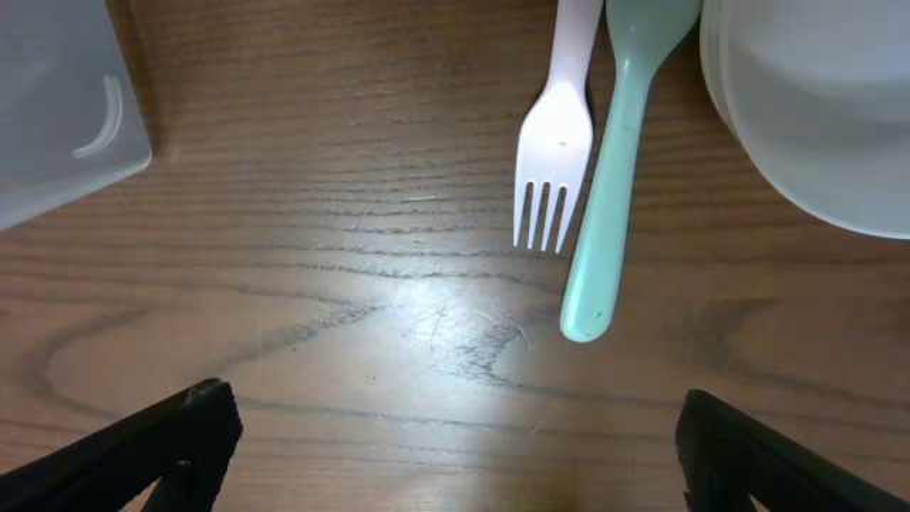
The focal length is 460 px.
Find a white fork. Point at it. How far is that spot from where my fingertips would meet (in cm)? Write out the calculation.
Where the fingertips would meet: at (449, 423), depth: about 9.5 cm
White fork: at (558, 128), depth: about 15.9 cm
Forward = object depth - fingertip depth = 15.9 - 9.5 = 6.4 cm
Right of the fingertips: about 3.7 cm
Down from the fingertips: about -7.8 cm
Distance = sqrt(forward^2 + right^2 + down^2) = sqrt(6.4^2 + 3.7^2 + (-7.8)^2) = 10.7 cm
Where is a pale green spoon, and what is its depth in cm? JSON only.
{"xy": [649, 23], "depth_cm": 14.6}
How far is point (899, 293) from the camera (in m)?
0.175
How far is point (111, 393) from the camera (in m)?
0.239
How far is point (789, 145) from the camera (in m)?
0.158
